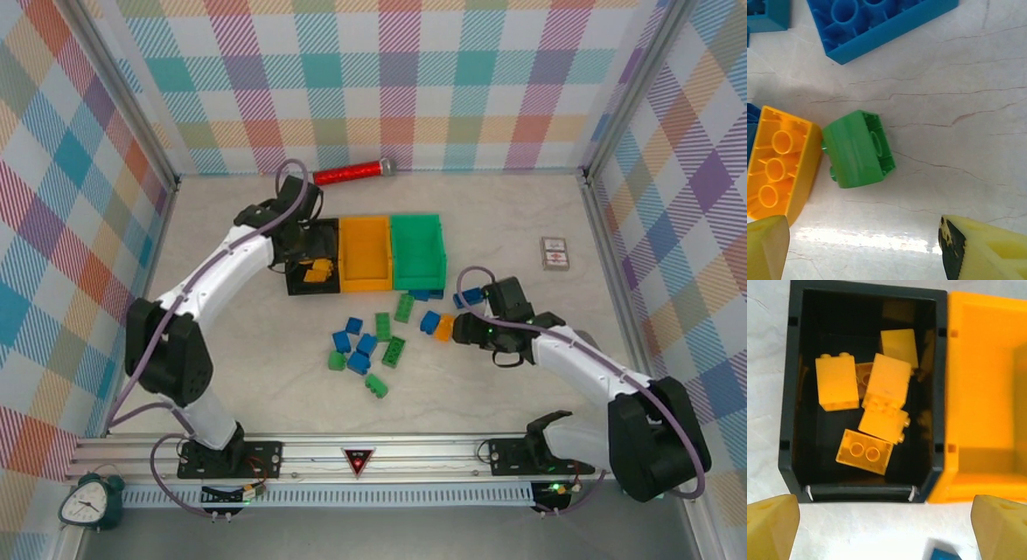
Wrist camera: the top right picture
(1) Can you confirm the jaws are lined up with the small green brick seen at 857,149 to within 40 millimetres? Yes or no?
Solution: yes
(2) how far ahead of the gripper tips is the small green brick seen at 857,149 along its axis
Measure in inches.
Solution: 0.7
